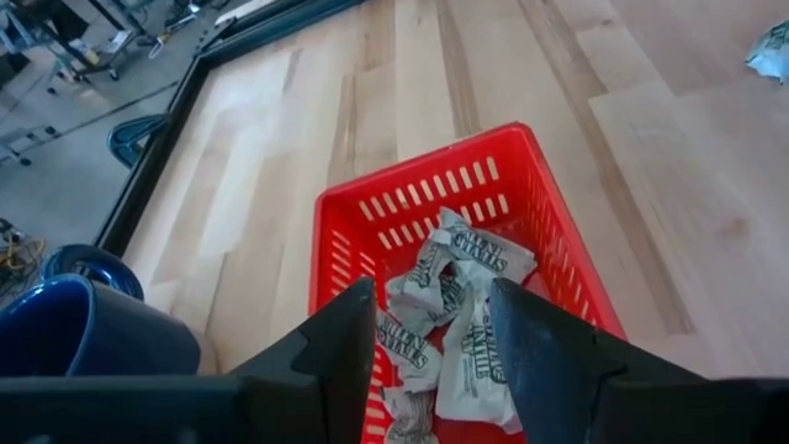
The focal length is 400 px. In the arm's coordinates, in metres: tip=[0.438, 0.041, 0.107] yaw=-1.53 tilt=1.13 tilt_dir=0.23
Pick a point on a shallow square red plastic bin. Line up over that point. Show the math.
Shallow square red plastic bin: at (486, 178)
Where the gripper would land: (493, 388)
Gap right in the image ≈ 0.017 m
Gap up in the image ≈ 0.094 m
Image right, in the arm's axes = (cos(yaw), sin(yaw)) = (cos(-1.53), sin(-1.53)) = (0.041, -0.999)
Image up, in the arm's axes = (-sin(yaw), cos(yaw)) = (0.999, 0.041)
Move = gap right × image right + gap up × image up = 0.017 × (0.041, -0.999) + 0.094 × (0.999, 0.041) = (0.095, -0.013) m
Goal = tip + move = (0.438, 0.041) + (0.095, -0.013) = (0.533, 0.028) m
Distance to move = √(0.095² + (-0.013)²) = 0.096 m
Lined up before the move (within 0.02 m)? 0.096 ≥ 0.02, so no
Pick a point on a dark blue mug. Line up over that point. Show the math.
Dark blue mug: at (116, 344)
Where the gripper would land: (493, 388)
Gap right in the image ≈ -0.162 m
Gap up in the image ≈ 0.025 m
Image right, in the arm's axes = (cos(yaw), sin(yaw)) = (cos(-1.53), sin(-1.53)) = (0.041, -0.999)
Image up, in the arm's axes = (-sin(yaw), cos(yaw)) = (0.999, 0.041)
Move = gap right × image right + gap up × image up = -0.162 × (0.041, -0.999) + 0.025 × (0.999, 0.041) = (0.018, 0.163) m
Goal = tip + move = (0.438, 0.041) + (0.018, 0.163) = (0.456, 0.204) m
Distance to move = √(0.018² + 0.163²) = 0.164 m
Lined up before the move (within 0.02 m)? 0.164 ≥ 0.02, so no
